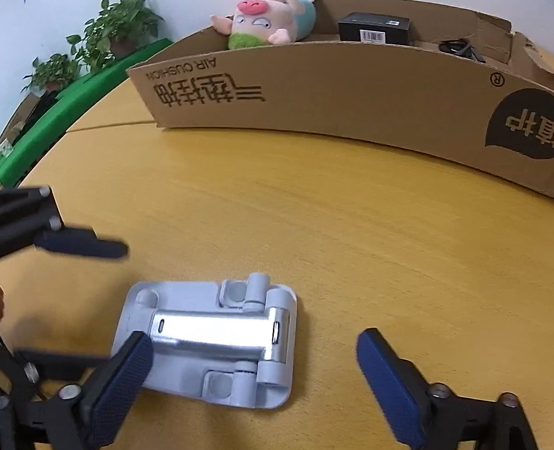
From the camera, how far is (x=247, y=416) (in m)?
0.111

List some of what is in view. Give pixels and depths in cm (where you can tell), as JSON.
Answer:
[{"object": "black cable", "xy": [459, 48]}, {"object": "black box", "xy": [375, 27], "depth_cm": 30.2}, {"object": "wooden table", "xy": [391, 266], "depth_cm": 14.5}, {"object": "cardboard box", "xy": [368, 93], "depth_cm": 16.9}, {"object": "pig plush", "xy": [268, 22], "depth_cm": 31.2}, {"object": "pale blue folding phone stand", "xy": [215, 343], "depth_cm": 11.4}]

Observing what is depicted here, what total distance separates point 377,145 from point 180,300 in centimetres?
18.1

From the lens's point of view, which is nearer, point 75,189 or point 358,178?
point 358,178

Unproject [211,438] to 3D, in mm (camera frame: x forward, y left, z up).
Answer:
(106, 31, -104)

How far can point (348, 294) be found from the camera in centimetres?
14.1

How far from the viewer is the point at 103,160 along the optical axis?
318mm

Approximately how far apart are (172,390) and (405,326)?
120 millimetres

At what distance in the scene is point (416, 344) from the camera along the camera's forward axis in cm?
11.6

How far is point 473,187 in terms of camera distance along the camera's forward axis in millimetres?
165

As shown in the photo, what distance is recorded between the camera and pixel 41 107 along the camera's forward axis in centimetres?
98.3

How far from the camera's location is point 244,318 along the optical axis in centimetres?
11.9

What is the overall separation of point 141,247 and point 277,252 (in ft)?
0.356

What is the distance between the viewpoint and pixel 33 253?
24.4 cm

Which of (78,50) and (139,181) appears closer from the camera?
(139,181)

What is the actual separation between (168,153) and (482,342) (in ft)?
1.004

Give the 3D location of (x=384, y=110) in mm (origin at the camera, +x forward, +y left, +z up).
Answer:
(174, -76, 81)

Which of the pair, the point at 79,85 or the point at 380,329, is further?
the point at 79,85
